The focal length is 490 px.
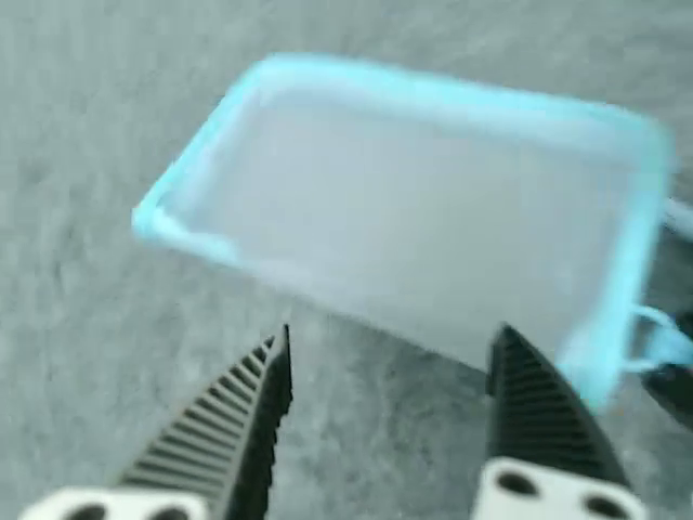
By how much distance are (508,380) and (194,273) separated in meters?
0.161

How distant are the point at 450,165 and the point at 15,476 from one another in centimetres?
23.0

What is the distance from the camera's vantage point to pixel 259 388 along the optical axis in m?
0.102

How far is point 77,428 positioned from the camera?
0.688ft

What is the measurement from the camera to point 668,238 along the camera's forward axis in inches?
8.28

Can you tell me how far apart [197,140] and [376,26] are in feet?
0.355

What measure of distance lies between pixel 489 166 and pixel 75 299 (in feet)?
0.646

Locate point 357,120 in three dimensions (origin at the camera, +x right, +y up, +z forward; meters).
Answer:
(0.006, 0.069, 0.236)

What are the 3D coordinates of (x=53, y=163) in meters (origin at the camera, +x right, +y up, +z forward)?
(-0.146, 0.050, 0.246)

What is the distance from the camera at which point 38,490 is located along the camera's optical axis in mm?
204

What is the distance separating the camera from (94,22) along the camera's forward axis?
26.8cm

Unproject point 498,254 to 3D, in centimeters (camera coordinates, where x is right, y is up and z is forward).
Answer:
(6.3, 0.4, 20.0)

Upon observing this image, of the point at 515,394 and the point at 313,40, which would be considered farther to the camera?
the point at 313,40

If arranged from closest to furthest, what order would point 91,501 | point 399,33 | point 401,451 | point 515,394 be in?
point 91,501, point 515,394, point 401,451, point 399,33

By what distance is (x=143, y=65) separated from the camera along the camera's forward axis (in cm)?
25.7

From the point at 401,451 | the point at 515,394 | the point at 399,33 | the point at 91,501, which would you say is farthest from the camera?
the point at 399,33

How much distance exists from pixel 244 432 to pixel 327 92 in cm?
19.3

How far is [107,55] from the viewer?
10.28 inches

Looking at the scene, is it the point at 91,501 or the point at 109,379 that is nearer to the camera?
the point at 91,501

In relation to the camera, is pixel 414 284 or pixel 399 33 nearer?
pixel 414 284

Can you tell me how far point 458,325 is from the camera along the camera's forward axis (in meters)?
0.194

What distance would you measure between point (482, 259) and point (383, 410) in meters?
0.074

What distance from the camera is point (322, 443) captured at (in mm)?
200
